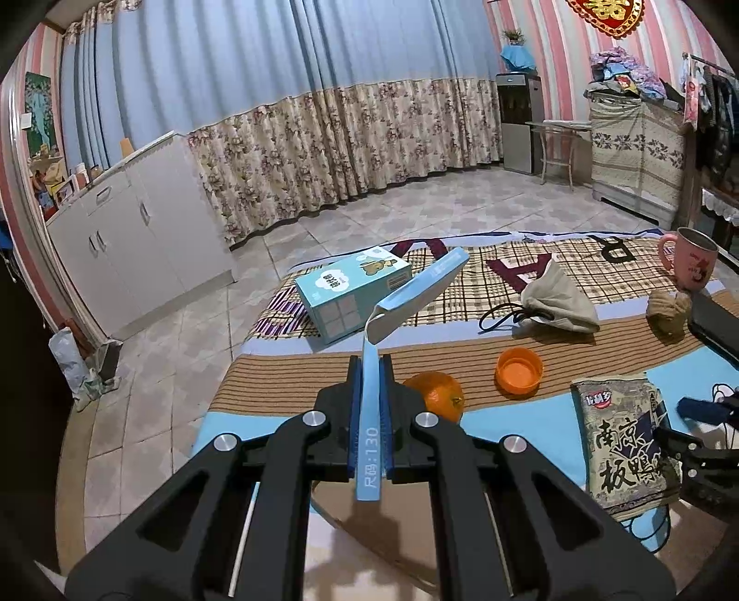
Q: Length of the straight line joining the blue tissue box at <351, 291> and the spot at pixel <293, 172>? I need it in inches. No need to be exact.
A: 78 in.
